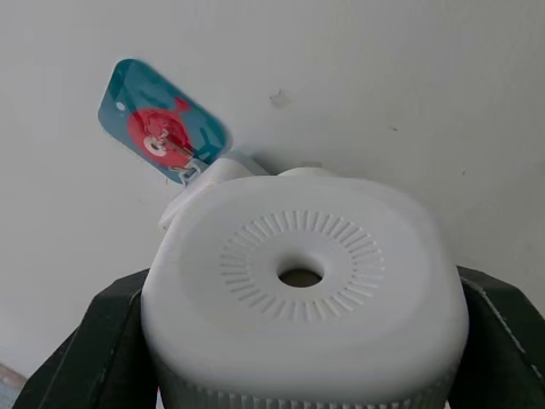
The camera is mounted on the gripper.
How far does the camera sit from the mosquito repellent heater @ (303, 335) (m)?
Answer: 0.067 meters
Distance from camera to the point at (506, 380): does it exceed 0.1 meters?
Answer: no
Is the gap between the camera and the point at (278, 186) smaller than 0.2 meters?
Answer: yes
From the camera's point of view, is the point at (394, 363) more than 0.096 meters away?
Answer: no
does the camera sit more than 0.05 meters from the point at (285, 305)
Answer: yes
Estimate how far from the lens the point at (51, 362) is. Give it in m.
Answer: 0.063 meters
Depth reading at the point at (245, 373) (m)?
Answer: 0.064 meters
